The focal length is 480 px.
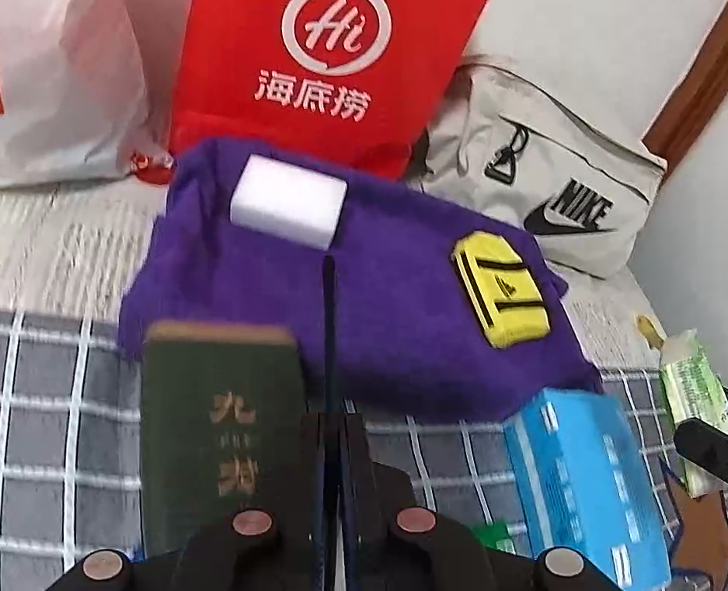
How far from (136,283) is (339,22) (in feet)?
0.80

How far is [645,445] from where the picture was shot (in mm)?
388

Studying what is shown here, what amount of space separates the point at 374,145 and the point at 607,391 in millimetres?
317

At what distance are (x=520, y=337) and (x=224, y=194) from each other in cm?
26.9

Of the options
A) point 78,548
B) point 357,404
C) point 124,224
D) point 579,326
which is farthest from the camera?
point 579,326

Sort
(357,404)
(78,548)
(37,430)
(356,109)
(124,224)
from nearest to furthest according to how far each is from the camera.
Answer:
1. (78,548)
2. (37,430)
3. (357,404)
4. (124,224)
5. (356,109)

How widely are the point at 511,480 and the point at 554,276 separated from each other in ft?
0.69

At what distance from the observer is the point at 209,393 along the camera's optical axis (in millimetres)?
202

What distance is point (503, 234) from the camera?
46.4 cm

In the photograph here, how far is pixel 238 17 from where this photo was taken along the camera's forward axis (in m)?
0.31

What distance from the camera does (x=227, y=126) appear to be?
0.38 m

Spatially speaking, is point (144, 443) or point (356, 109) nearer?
point (144, 443)

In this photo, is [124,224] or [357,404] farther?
[124,224]

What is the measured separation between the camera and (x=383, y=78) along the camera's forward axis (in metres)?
0.37

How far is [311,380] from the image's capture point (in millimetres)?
271

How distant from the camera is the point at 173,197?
0.32 metres

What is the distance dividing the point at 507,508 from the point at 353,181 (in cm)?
29.7

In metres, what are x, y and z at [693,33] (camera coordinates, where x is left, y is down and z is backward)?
(-0.522, -0.407, -0.527)

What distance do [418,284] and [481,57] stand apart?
0.25 metres

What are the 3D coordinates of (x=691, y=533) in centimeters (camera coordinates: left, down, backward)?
(-32.2, 22.4, -33.7)

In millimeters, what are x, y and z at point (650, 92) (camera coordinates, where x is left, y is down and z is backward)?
(-461, -322, -610)

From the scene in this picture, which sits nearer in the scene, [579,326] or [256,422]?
[256,422]

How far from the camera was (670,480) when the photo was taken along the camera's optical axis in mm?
377
